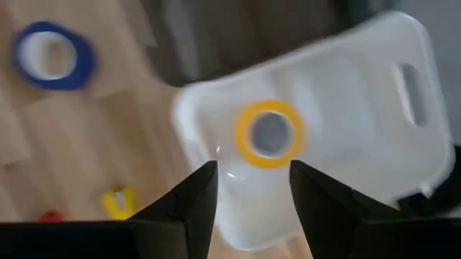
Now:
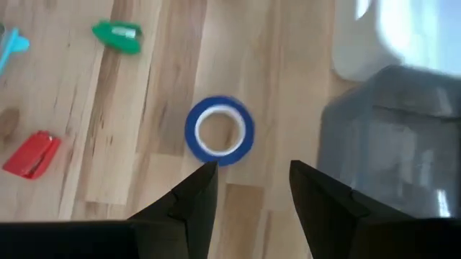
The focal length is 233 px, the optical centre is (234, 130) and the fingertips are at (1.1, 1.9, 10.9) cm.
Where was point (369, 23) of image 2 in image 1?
out of view
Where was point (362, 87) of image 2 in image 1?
out of view
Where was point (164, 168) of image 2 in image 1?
[40, 115]
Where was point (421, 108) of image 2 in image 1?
out of view
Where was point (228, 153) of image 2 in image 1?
[68, 75]
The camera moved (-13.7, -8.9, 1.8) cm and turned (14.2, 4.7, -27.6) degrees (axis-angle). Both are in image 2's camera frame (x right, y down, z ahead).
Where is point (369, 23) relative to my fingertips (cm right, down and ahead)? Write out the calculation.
Same point in image 1: out of view, so can't triangulate
Estimated depth: about 18.0 cm
Right of the camera: about 10.5 cm
Down from the camera: about -8.4 cm
Offset = (right, down, depth) - fingertips = (10.5, -8.4, 18.0) - (1.1, 1.9, 10.9) = (9.4, -10.3, 7.1) cm
Between the fingers? no
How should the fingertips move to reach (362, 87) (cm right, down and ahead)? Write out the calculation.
Same point in image 1: out of view, so can't triangulate
Estimated depth: about 17.8 cm
Right of the camera = (x - centre x) * depth / focal length = (362 - 234) * 17.8 / 233 = 9.8 cm
Down from the camera = (y - centre y) * depth / focal length = (87 - 130) * 17.8 / 233 = -3.3 cm
Offset = (right, down, depth) - fingertips = (9.8, -3.3, 17.8) - (1.1, 1.9, 10.9) = (8.7, -5.2, 6.9) cm
Between the fingers? no
